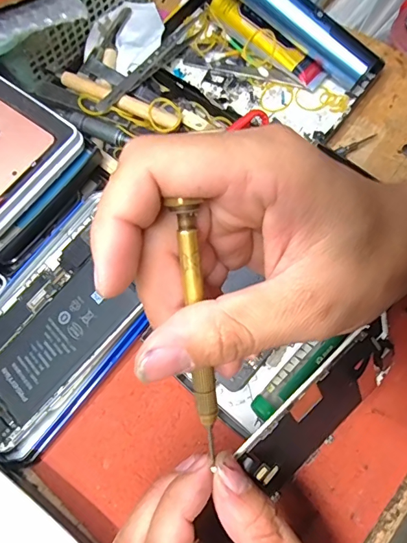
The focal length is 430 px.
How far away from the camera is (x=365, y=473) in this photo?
0.250m

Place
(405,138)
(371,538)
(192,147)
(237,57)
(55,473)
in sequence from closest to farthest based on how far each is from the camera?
1. (192,147)
2. (371,538)
3. (55,473)
4. (405,138)
5. (237,57)

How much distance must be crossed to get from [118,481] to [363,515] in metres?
0.143

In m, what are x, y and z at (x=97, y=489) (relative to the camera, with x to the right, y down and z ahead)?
(-0.064, 0.131, 0.260)

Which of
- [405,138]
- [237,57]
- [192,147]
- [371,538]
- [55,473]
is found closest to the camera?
[192,147]

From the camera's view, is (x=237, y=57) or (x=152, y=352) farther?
(x=237, y=57)

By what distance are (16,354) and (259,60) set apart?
294mm

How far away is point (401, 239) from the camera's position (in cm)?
15.7

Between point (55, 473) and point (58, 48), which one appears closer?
point (55, 473)

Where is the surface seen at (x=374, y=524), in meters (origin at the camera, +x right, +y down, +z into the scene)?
(0.096, 0.142, 0.242)

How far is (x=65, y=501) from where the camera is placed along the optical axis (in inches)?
10.27

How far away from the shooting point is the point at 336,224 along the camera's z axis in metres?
0.143

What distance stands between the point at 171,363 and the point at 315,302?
0.052 meters

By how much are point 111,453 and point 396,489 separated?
16.9cm

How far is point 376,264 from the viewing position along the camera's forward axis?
15.0 centimetres

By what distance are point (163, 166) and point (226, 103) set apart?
0.252 metres

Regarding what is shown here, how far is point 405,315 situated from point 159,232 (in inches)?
7.80

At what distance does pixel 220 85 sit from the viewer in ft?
1.187

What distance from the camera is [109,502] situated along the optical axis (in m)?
0.257

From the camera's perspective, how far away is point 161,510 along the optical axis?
0.555 ft

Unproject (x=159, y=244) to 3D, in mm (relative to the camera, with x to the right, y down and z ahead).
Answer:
(-15, -9, 153)

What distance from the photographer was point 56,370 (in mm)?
269

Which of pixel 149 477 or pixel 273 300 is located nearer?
pixel 273 300
